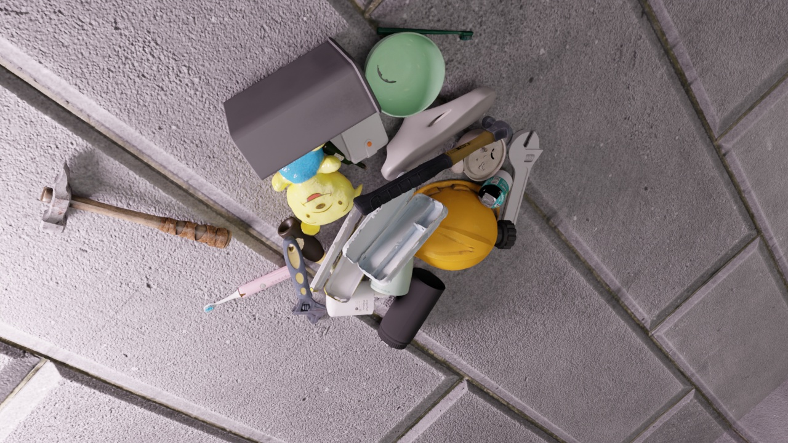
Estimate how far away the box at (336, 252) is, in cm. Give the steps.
Opposite edges: (359, 210), (313, 290)
True span across the view ≈ 18.8 cm
Span in pixels = √((359 − 313)² + (290 − 210)²) = 92 px
Focal length ≈ 560 px
Depth = focal length × true span / span in pixels = 560 × 18.8 / 92 = 114.4 cm
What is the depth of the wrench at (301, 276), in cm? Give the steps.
Opposite edges: (283, 241), (316, 321)
True span across the view ≈ 18.2 cm
Span in pixels = √((316 − 283)² + (321 − 241)²) = 87 px
Depth = focal length × true span / span in pixels = 560 × 18.2 / 87 = 117.1 cm
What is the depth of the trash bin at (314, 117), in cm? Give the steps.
Opposite edges: (243, 157), (367, 83)
True span across the view ≈ 23.7 cm
Span in pixels = √((367 − 243)² + (157 − 83)²) = 144 px
Depth = focal length × true span / span in pixels = 560 × 23.7 / 144 = 92.2 cm
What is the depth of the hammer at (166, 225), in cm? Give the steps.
Opposite edges: (56, 178), (224, 248)
True span across the view ≈ 32.6 cm
Span in pixels = √((224 − 56)² + (248 − 178)²) = 182 px
Depth = focal length × true span / span in pixels = 560 × 32.6 / 182 = 100.3 cm
